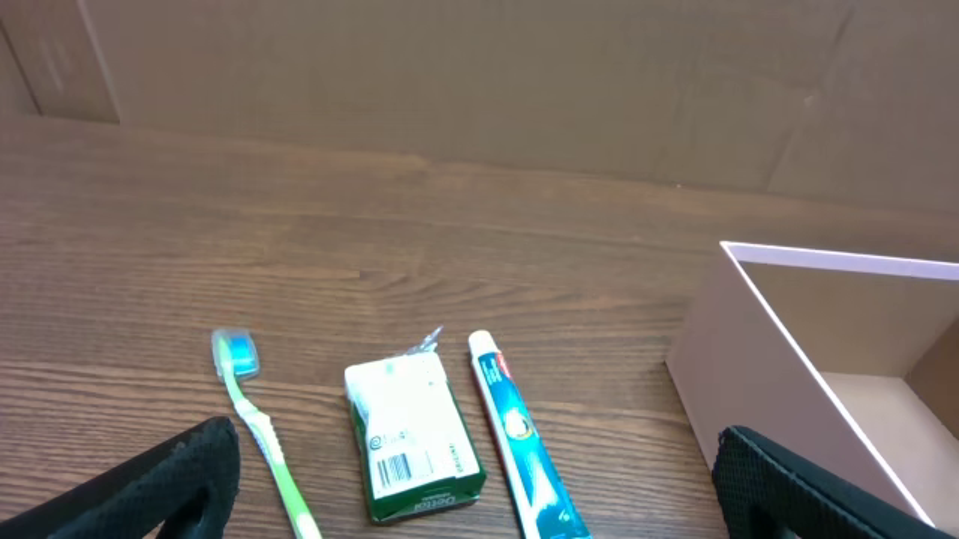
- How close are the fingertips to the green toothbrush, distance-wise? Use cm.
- Roughly 25.7 centimeters.
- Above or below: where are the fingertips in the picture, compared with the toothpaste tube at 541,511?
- In the picture, the fingertips are above the toothpaste tube at 541,511.
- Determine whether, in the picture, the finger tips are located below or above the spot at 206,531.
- The finger tips appear above the spot at 206,531 in the picture.
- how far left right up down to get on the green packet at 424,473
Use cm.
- Move the gripper 2.6 centimeters left and 11.5 centimeters down.
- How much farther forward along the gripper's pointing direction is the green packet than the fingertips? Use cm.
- It's 9.3 centimeters.
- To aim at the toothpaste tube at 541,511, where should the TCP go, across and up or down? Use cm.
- Move the gripper 3.0 centimeters right and 13.9 centimeters down.
